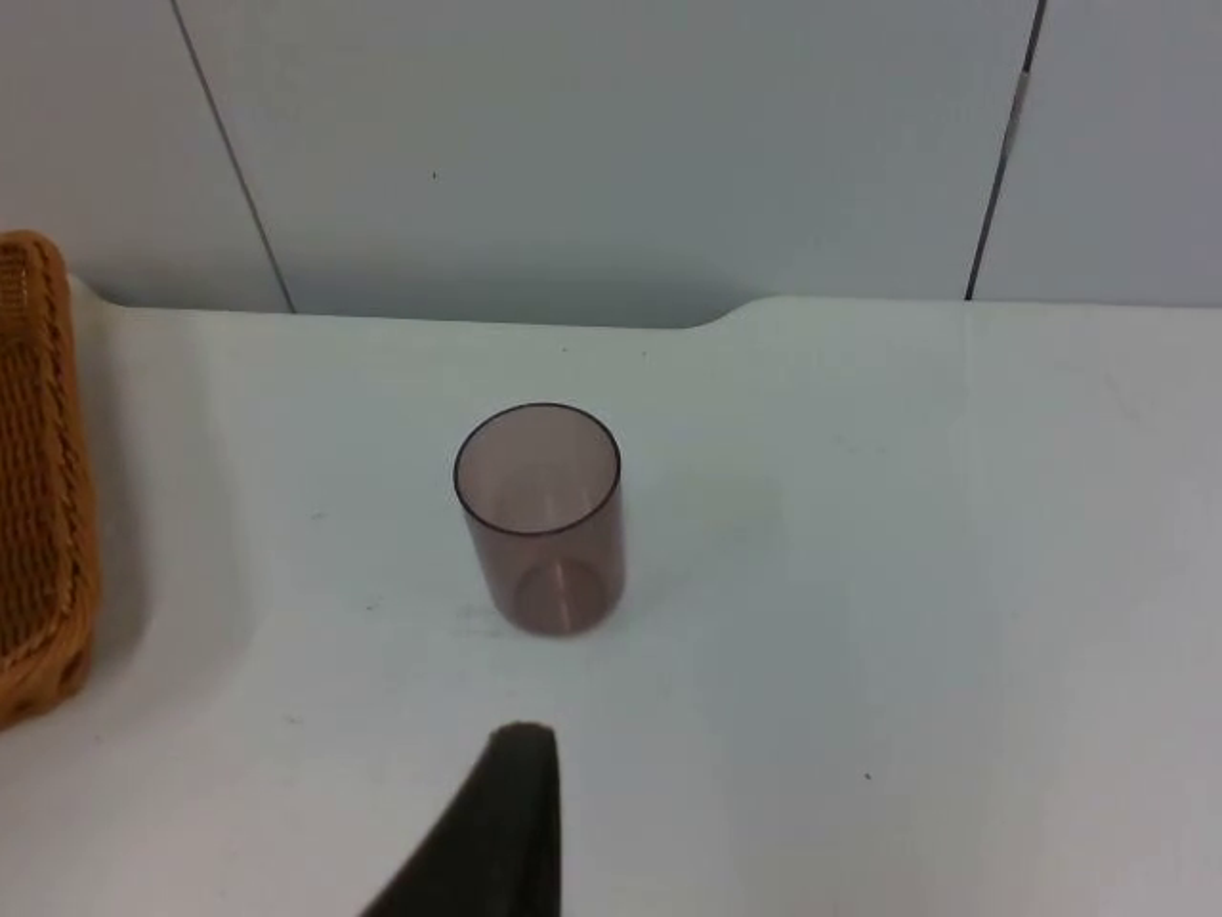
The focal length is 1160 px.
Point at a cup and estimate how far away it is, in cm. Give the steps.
Pixel: (537, 469)
Edges: (534, 403), (543, 632)
Span in pixels = √((543 - 534)² + (632 - 403)²) = 229 px
Actual span ≈ 10.6 cm
Distance from the camera = focal length · actual span / span in pixels = 1160 · 10.6 / 229 = 53.7 cm
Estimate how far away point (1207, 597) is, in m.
0.532
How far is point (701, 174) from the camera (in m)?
0.612
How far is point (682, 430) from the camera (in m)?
0.617
